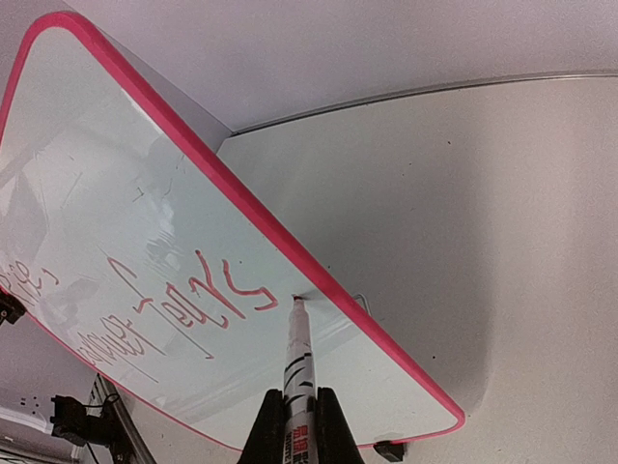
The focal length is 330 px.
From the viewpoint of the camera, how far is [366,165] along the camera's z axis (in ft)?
1.475

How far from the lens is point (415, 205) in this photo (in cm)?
36.6

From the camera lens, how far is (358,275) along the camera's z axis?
1.233 feet

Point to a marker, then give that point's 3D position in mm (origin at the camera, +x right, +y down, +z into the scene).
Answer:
[296,362], at (-2, 42, 103)

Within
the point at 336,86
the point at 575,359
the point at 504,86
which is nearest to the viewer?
the point at 575,359

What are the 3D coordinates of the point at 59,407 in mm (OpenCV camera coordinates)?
(-466, 335, 460)

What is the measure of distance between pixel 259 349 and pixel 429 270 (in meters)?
0.213

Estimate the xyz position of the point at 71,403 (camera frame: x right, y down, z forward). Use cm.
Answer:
(-45.6, 33.8, 49.1)

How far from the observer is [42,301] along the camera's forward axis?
0.644 ft

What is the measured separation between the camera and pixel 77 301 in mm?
181

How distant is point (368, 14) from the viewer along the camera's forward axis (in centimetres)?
38.4

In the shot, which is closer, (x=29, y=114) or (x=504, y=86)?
(x=29, y=114)

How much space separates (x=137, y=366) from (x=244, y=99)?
642 millimetres

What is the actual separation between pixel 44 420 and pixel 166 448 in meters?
0.246

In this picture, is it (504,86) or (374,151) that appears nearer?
(504,86)

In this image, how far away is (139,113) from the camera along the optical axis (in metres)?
0.098

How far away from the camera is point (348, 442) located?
0.066 m

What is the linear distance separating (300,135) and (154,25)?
400 mm
